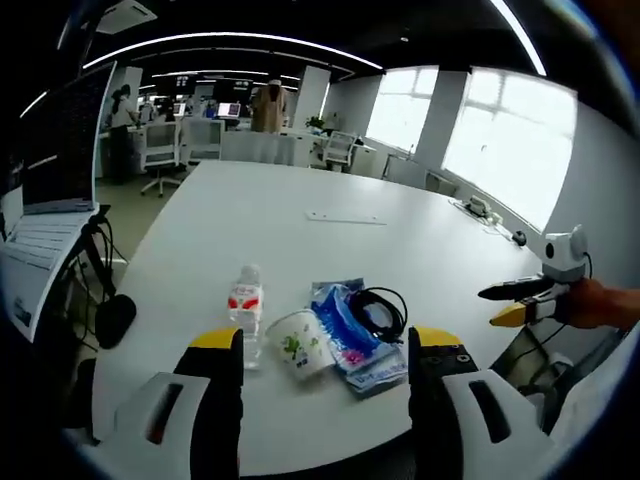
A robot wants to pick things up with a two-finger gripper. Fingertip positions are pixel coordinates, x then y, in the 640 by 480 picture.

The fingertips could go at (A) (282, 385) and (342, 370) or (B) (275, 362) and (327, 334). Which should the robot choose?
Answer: B

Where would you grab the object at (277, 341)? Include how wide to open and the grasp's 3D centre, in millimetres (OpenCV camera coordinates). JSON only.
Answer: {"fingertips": [[273, 358], [328, 339]], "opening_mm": 81, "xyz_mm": [-31, 141, 244]}

